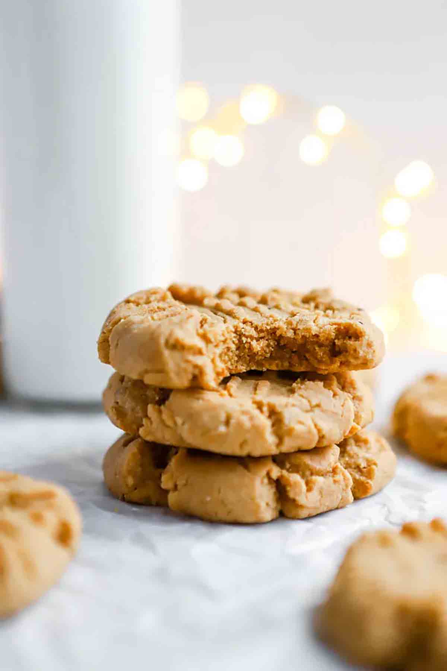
- Does the camera see pixel column 325, row 377 at a greater distance than pixel column 122, row 148? (Y/N)
- N.
- Find the distance between the bottom cookie in stack @ column 249, row 479 and the camera.
- About 9.3 in.
- Need depth of pixel column 196, row 533 from the camera.
- About 9.2 in.
- Camera distance of pixel column 3, row 538?
- About 8.0 in.
